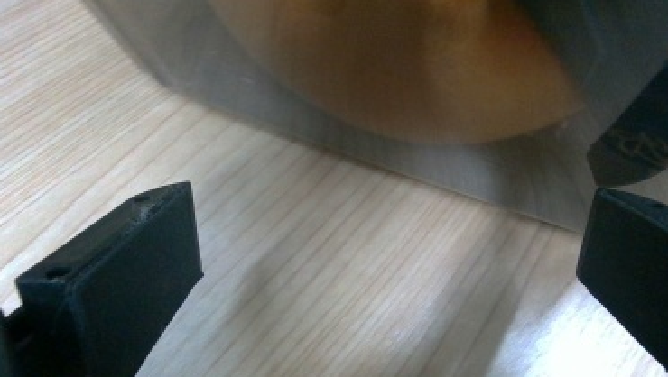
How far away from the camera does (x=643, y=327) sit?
2.85 inches

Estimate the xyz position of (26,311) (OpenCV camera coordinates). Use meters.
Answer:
(-0.043, 0.017, 0.057)

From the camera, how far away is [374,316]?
0.113 meters

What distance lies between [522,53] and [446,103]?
0.020m

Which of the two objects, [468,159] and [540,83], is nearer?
[540,83]

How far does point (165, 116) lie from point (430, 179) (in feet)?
0.305

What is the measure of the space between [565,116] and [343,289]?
73 mm

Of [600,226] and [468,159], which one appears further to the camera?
[468,159]

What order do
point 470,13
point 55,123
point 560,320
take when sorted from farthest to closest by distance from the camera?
1. point 55,123
2. point 560,320
3. point 470,13

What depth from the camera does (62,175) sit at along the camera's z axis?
12.8cm

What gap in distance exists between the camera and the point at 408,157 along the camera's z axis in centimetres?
12.7

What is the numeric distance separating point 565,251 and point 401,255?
5.3cm

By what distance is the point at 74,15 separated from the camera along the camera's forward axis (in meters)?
0.154

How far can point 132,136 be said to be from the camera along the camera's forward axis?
13.4 centimetres

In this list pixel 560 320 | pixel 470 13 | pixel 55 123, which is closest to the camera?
pixel 470 13

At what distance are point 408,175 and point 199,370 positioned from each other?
84mm

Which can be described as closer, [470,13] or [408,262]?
[470,13]

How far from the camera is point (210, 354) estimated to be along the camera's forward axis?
0.109m

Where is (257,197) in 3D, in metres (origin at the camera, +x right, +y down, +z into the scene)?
(-0.024, 0.003, 0.126)

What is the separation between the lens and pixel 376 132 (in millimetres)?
124

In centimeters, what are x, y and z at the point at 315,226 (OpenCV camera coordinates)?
(-0.6, 1.2, 12.3)

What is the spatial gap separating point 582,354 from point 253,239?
102 mm

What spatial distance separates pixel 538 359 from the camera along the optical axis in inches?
4.26
